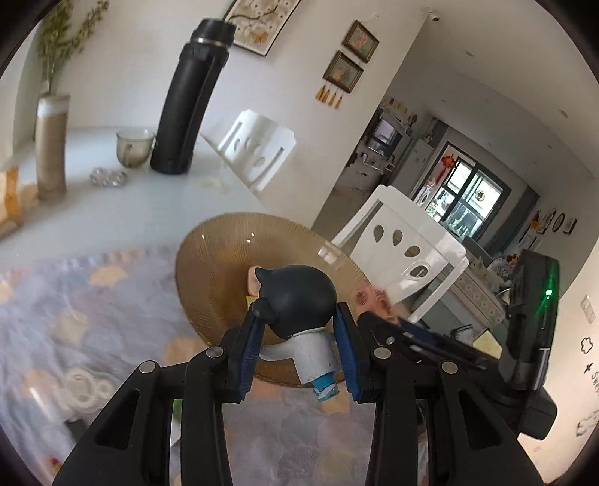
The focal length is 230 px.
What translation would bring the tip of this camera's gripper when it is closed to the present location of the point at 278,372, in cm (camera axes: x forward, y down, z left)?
(5.1, 7.4, 1.6)

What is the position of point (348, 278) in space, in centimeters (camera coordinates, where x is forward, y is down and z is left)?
(34.9, 4.5, -8.1)

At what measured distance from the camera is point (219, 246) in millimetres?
302

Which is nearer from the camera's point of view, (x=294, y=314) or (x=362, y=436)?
(x=294, y=314)

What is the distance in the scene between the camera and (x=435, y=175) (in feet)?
15.308

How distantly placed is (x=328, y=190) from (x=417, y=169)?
13.409 ft

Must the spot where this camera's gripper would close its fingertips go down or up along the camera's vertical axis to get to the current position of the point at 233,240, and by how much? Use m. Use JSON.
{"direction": "up", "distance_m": 0.048}

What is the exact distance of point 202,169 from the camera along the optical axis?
569 mm

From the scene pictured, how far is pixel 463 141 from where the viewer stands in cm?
386.4

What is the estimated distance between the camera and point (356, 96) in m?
1.186

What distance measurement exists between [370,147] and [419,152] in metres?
1.588

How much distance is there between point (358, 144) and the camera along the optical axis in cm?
358.2

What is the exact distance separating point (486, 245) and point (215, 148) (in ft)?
17.409

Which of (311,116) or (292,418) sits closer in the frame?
(292,418)

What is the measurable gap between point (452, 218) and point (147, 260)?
5.719 metres

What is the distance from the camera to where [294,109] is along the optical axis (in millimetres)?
1045

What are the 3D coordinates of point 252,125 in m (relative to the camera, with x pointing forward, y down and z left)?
(0.753, -0.461, 0.162)

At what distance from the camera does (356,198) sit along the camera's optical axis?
13.799 ft

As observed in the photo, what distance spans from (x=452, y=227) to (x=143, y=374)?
18.851 feet

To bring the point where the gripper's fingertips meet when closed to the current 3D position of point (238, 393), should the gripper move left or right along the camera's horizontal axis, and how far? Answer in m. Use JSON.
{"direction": "left", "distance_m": 0.019}

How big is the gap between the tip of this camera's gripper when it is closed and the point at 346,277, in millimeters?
234

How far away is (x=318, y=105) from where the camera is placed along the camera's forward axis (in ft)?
3.640

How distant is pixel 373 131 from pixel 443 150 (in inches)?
91.60

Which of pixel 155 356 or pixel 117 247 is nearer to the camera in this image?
pixel 155 356

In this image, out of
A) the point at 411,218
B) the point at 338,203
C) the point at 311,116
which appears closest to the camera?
the point at 411,218

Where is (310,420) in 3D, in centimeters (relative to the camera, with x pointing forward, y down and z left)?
(20.4, 19.0, -1.5)

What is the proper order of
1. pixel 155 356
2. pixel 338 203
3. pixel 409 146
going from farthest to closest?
1. pixel 409 146
2. pixel 338 203
3. pixel 155 356
